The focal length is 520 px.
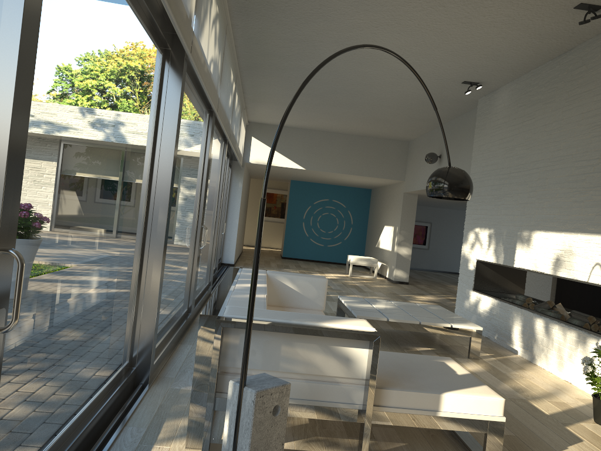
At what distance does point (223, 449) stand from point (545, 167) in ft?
14.6

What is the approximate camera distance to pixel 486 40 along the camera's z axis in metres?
5.01

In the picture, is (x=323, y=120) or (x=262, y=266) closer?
(x=323, y=120)

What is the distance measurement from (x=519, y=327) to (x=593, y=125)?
214 centimetres

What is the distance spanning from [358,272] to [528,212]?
6.95m

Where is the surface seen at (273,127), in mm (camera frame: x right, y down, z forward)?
(-574, -1926, 10942)

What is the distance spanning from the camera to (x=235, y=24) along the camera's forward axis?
534 cm

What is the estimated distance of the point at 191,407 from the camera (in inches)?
97.0

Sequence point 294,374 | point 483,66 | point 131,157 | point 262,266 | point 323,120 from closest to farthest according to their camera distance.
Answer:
point 294,374
point 131,157
point 483,66
point 323,120
point 262,266

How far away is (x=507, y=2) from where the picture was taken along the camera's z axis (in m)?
4.16

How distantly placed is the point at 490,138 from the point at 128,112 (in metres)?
5.19

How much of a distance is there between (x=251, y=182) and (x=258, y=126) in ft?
24.0

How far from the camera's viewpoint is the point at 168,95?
10.7 feet

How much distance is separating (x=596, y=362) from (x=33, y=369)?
3.38 metres

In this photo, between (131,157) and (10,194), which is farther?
(131,157)

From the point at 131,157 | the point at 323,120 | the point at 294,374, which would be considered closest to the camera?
the point at 294,374

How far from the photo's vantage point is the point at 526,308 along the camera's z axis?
17.6 feet

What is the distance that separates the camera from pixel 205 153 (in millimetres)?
5073

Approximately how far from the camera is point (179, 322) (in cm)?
456

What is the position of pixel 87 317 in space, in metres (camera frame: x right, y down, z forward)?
(-0.95, 0.44, 2.33)

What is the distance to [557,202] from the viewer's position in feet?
16.3

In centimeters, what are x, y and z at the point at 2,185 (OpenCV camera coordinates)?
(-79, -9, 137)

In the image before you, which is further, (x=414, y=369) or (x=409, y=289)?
(x=409, y=289)
